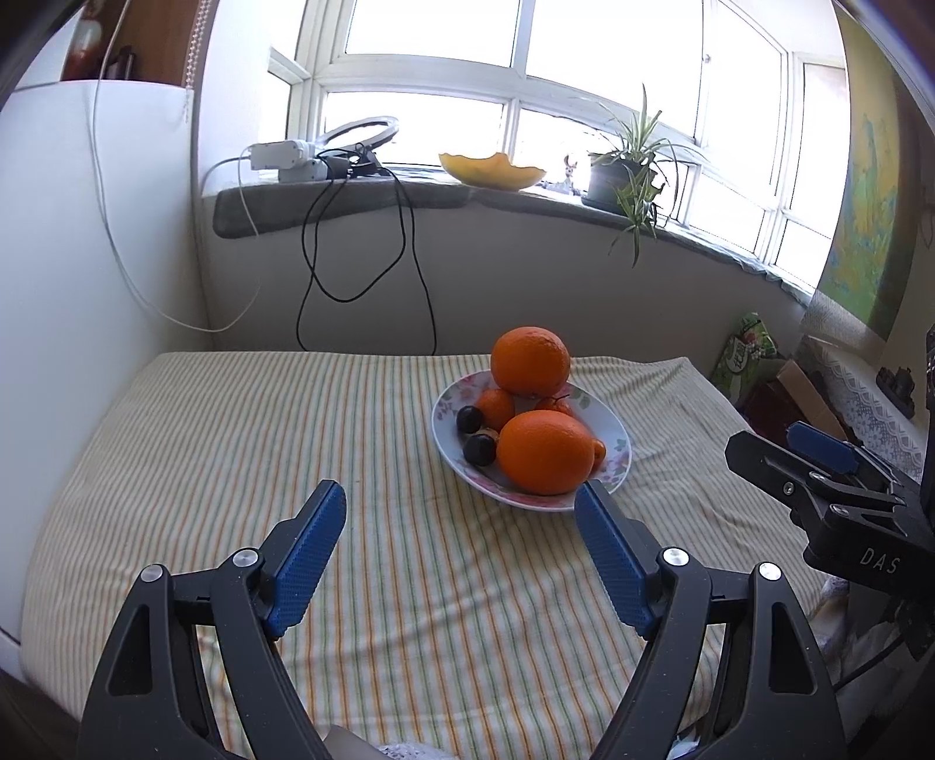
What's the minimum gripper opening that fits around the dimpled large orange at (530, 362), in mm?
70 mm.

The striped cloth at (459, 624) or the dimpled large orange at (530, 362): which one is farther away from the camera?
The dimpled large orange.

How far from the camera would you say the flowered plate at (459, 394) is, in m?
0.336 m.

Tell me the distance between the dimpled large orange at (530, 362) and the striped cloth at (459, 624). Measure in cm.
21.0 cm.

